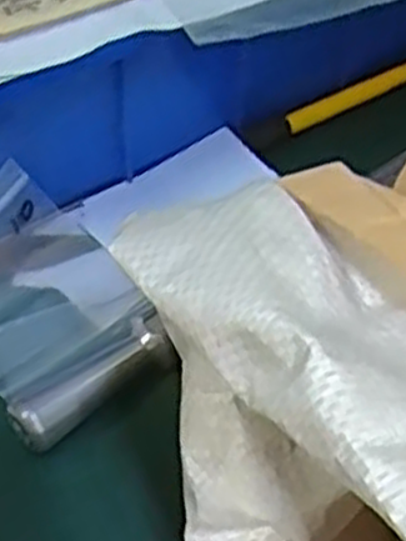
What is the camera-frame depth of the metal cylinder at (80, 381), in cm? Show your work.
Edges: (17, 433), (166, 331)
True span across the line of sight ≈ 6.7 cm
Apparent span = √((166 - 17)² + (433 - 331)²) = 181 px
Focal length ≈ 910 px
Depth = focal length · true span / apparent span = 910 · 6.7 / 181 = 33.7 cm
